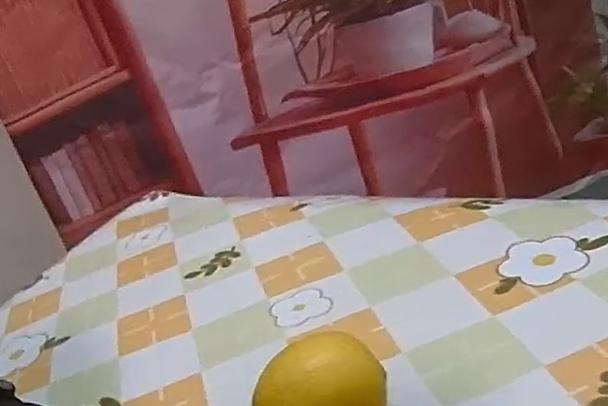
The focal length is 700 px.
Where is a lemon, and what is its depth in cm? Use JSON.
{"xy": [319, 393], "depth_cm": 30.0}
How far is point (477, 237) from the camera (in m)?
0.452
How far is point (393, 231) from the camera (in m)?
0.497
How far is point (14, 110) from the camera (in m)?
0.845
